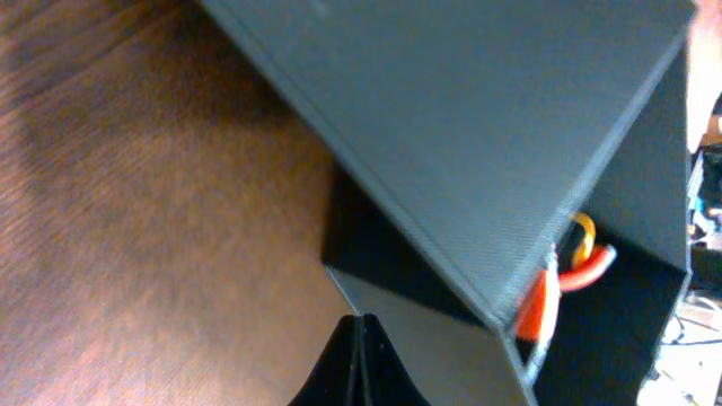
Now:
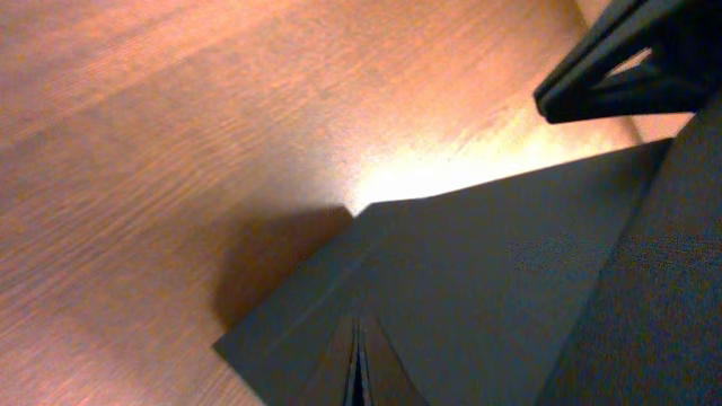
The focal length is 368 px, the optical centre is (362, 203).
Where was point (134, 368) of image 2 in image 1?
[194, 337]
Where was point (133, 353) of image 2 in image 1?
[189, 308]
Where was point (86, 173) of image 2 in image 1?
out of view
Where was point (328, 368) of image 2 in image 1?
on the gripper
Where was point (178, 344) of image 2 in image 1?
[273, 283]
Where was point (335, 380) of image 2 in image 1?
on the gripper
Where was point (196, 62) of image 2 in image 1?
out of view
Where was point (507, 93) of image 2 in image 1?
out of view
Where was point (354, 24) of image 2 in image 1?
out of view
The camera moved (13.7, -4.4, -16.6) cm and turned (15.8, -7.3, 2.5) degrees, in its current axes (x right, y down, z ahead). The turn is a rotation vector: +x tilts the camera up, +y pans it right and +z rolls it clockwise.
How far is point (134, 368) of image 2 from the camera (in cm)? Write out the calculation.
Match in image 1: (194, 337)
Lens distortion: small
Without the rotation = (194, 337) rotated by (-15.8, 7.3, -2.5) degrees = (236, 465)
Parallax in x = 236 - 134 = 102 px
Pixels from centre = 236 - 362 = -126 px
Depth = (focal length * move right - pixels from centre * move ahead) / parallax = (368 * 13.7 - (-126) * (-16.6)) / 102 = (5041.6 - 2091.6) / 102 = 2950 / 102 = 28.9 cm
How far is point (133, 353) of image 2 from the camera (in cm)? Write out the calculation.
Match in image 1: (189, 308)
Lens distortion: small
Without the rotation = (189, 308) rotated by (-15.8, 7.3, -2.5) degrees = (233, 429)
Parallax in x = 233 - 133 = 100 px
Pixels from centre = 233 - 362 = -129 px
Depth = (focal length * move right - pixels from centre * move ahead) / parallax = (368 * 13.7 - (-129) * (-16.6)) / 100 = (5041.6 - 2141.4) / 100 = 2900.2 / 100 = 29.0 cm
